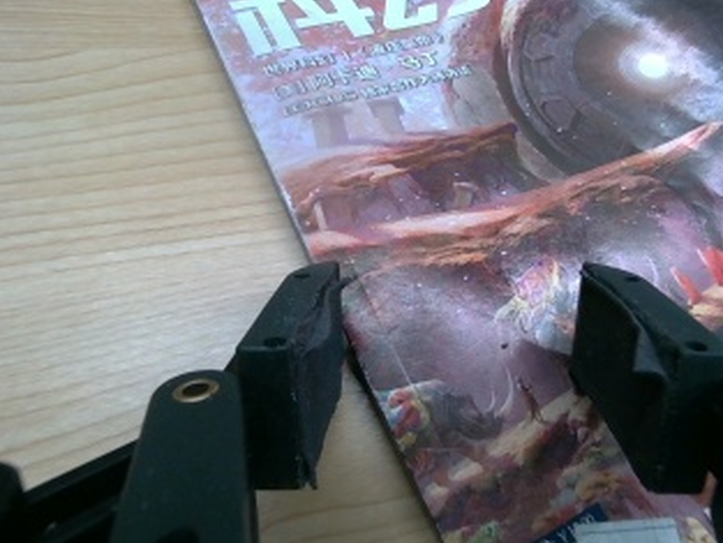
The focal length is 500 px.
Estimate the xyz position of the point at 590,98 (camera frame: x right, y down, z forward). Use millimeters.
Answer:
(66, -50, 138)

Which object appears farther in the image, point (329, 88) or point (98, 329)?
point (329, 88)

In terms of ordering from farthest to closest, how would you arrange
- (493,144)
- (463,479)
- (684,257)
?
(493,144) → (684,257) → (463,479)

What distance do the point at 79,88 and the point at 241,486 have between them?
0.464 feet

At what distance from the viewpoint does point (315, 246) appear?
107 mm

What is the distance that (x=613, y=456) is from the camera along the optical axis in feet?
0.279

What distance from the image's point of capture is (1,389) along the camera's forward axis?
10.7cm

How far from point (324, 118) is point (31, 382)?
0.088 metres

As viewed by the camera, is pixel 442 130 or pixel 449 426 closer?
pixel 449 426

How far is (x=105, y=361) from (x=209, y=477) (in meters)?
0.068

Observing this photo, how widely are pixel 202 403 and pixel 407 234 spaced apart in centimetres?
5.9

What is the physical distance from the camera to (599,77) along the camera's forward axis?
0.142 metres

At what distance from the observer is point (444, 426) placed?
8.9 cm

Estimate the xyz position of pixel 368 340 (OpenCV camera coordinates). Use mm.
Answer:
(2, 13, 96)

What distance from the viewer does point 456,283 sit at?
4.01 inches

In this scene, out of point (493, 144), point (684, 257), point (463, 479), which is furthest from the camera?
point (493, 144)

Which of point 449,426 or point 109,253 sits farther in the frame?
point 109,253

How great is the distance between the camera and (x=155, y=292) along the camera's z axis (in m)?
0.119

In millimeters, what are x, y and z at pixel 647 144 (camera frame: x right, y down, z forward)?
(77, -34, 127)

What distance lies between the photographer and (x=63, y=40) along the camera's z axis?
162 millimetres

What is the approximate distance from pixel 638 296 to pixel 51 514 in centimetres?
8.8

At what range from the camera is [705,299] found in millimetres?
100

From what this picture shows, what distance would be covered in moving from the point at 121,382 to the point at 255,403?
0.165ft
